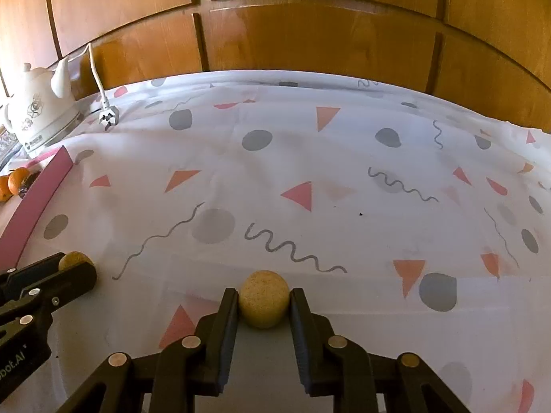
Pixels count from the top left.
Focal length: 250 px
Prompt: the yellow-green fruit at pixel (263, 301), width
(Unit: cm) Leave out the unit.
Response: 2.4

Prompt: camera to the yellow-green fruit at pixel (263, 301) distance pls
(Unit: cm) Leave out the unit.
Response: 10.9

